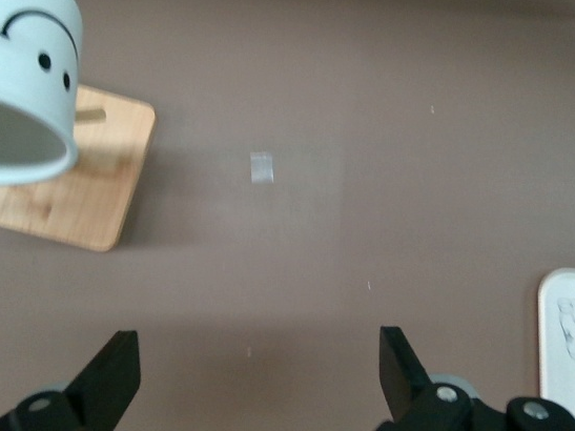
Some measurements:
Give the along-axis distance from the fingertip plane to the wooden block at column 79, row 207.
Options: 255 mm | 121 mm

255 mm

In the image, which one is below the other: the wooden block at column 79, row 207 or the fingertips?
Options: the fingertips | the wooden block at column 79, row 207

the fingertips

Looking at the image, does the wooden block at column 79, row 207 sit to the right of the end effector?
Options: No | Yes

No

